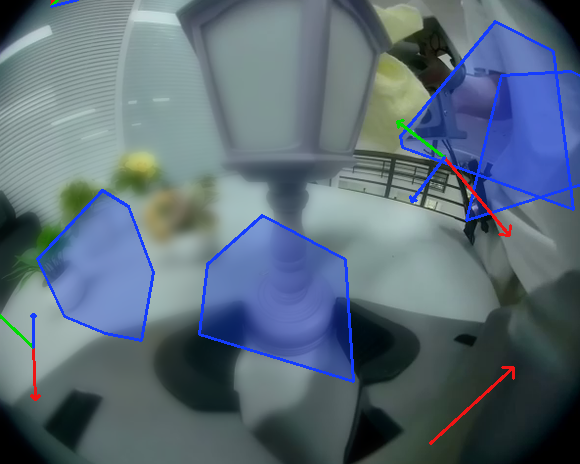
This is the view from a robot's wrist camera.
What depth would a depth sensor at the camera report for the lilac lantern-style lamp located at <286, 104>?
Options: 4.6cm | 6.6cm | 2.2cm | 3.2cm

3.2cm

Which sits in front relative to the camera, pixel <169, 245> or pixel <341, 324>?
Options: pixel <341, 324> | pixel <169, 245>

pixel <341, 324>

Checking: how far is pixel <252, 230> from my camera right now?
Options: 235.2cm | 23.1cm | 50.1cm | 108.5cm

23.1cm

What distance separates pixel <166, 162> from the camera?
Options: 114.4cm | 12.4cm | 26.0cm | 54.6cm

54.6cm

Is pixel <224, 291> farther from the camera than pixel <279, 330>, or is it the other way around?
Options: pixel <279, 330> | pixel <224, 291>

pixel <224, 291>

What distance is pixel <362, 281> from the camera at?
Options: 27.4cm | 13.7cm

13.7cm

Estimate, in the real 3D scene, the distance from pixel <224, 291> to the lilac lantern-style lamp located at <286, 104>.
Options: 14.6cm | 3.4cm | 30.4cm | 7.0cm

14.6cm

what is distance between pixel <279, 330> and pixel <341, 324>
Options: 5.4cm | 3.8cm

3.8cm

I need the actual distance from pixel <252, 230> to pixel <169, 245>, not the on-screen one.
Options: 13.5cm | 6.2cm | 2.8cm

13.5cm

